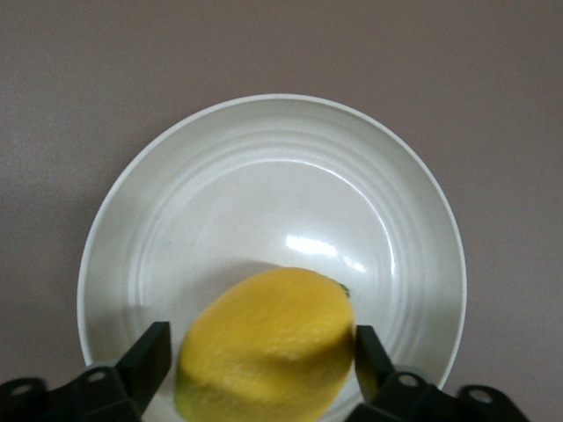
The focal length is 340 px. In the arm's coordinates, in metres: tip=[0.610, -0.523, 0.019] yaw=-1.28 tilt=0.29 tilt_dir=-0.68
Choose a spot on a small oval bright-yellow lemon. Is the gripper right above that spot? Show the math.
Small oval bright-yellow lemon: at (268, 345)
Going straight down, the gripper lands at: (262, 343)
Error right in the picture: about -0.004 m
Error up in the picture: about 0.011 m
Picture right, in the arm's axes = (cos(yaw), sin(yaw)) = (cos(-1.28), sin(-1.28)) = (0.287, -0.958)
Picture up, in the arm's axes = (-sin(yaw), cos(yaw)) = (0.958, 0.287)
Move = error right * picture right + error up * picture up = -0.004 * (0.287, -0.958) + 0.011 * (0.958, 0.287) = (0.009, 0.007) m
New position = tip + move = (0.610, -0.523) + (0.009, 0.007) = (0.619, -0.516) m
Length of the move = sqrt(0.009^2 + 0.007^2) = 0.011 m
Lined up (within 0.02 m)? 0.011 < 0.02, so yes
